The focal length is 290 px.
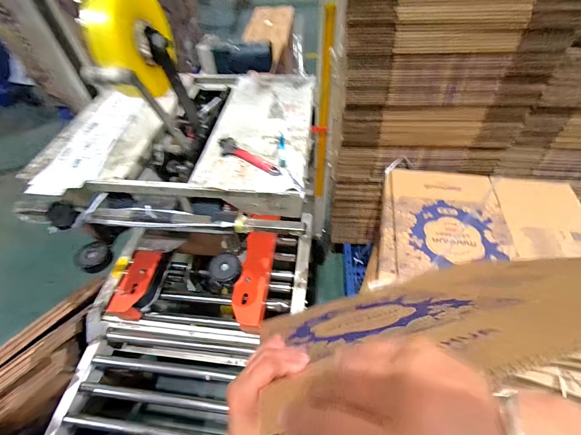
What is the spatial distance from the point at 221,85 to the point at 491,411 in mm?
1034

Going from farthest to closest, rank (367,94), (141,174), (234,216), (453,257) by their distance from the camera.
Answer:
(367,94), (453,257), (141,174), (234,216)

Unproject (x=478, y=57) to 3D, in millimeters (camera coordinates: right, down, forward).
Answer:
(514, -438, 801)

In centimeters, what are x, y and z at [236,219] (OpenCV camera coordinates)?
(-12.0, 0.4, 64.6)

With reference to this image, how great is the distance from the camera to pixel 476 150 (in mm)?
1020

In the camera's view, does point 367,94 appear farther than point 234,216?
Yes

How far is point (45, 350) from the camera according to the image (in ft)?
3.034

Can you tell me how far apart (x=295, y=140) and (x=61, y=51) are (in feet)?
2.273

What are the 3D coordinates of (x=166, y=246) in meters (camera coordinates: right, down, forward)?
(-0.290, 0.068, 0.685)

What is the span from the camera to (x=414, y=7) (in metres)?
0.731

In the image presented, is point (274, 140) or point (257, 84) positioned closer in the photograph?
point (274, 140)

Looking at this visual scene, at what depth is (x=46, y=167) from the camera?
2.255 feet

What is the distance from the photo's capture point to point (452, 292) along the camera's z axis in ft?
1.649

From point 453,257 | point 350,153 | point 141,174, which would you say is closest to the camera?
point 141,174

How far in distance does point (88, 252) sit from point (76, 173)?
0.193 m

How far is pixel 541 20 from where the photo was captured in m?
0.716

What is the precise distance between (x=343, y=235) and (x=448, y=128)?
67.1 cm

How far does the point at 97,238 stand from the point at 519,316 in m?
0.844

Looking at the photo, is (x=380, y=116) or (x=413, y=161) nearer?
(x=380, y=116)

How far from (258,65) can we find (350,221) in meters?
0.770

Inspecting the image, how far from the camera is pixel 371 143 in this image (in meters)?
1.040

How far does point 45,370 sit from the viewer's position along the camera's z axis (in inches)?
34.28

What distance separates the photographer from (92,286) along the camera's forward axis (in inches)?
42.58
